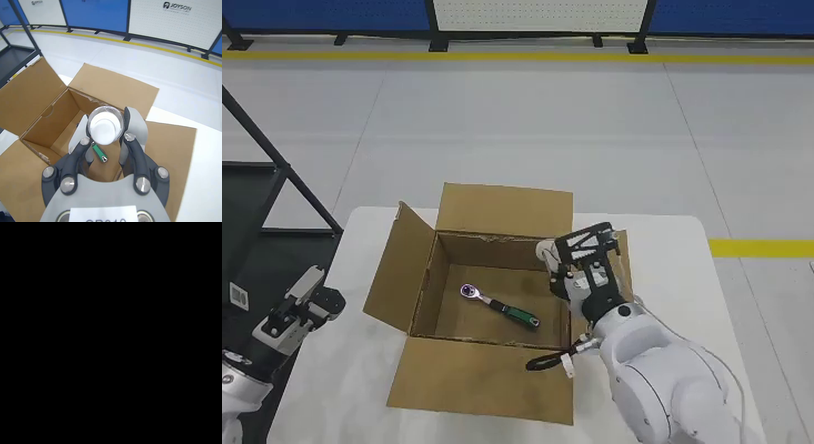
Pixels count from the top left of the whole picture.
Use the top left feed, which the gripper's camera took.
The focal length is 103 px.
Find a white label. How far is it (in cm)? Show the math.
Pixel: (104, 213)
Edge pixels: (69, 213), (137, 213)
Span in pixels = 137 - 69 = 68 px
Actual span ~ 3.3 cm
Distance from the camera = focal length * actual span / span in pixels = 103 * 3.3 / 68 = 5.0 cm
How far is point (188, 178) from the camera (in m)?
0.348
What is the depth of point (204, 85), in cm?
137.2
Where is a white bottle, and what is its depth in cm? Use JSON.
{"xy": [104, 128], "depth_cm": 8.5}
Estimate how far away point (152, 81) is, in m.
1.458
